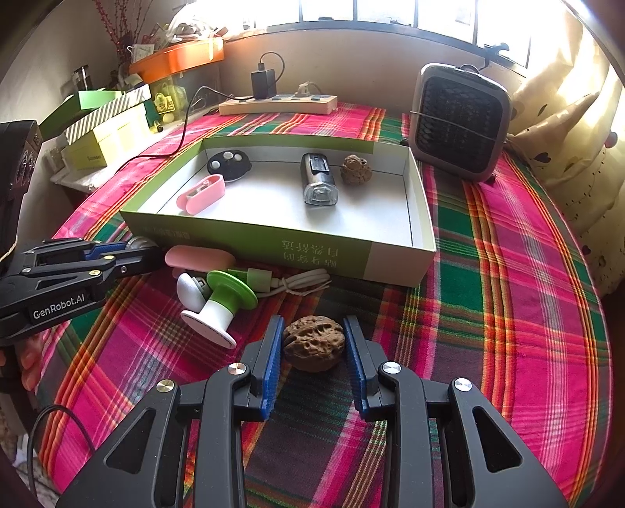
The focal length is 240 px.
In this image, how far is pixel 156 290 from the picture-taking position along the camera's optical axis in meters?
0.151

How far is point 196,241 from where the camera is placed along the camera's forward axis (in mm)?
157

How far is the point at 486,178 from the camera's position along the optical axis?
0.216 metres

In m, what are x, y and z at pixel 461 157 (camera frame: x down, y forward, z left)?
(-0.120, 0.217, -0.172)

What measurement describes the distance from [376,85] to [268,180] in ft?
1.421

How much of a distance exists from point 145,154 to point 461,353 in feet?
1.692

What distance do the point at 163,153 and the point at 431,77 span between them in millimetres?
403

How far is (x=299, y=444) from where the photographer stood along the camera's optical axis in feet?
0.302

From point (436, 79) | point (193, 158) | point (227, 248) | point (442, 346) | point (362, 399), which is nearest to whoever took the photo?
point (362, 399)

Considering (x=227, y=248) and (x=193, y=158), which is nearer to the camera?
(x=227, y=248)

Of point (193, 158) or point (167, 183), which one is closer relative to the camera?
point (167, 183)

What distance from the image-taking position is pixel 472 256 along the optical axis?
6.39 inches

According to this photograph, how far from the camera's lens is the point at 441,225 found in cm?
18.6

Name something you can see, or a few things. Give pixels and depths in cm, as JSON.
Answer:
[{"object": "walnut", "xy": [315, 343], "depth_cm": 10.2}]

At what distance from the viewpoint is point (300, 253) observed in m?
0.142

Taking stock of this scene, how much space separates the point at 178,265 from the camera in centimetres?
13.6

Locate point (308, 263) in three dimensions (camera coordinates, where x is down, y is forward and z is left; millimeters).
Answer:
(1, 148, 1)

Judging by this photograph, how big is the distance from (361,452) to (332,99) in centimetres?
50.5
